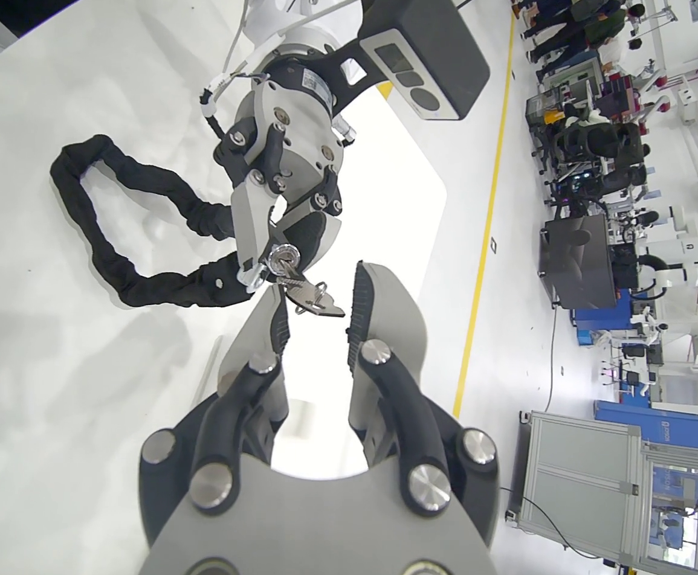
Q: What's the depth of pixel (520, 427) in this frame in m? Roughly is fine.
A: Roughly 2.7 m from the viewpoint.
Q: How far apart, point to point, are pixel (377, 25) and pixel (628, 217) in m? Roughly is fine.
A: 5.2 m or so.
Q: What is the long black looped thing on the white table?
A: It looks like a fabric-covered chain lock.
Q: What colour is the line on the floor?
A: Yellow.
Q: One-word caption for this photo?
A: Robotics
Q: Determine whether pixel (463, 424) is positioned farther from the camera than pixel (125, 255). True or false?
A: True.
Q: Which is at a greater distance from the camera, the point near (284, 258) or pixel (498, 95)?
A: It would be pixel (498, 95).
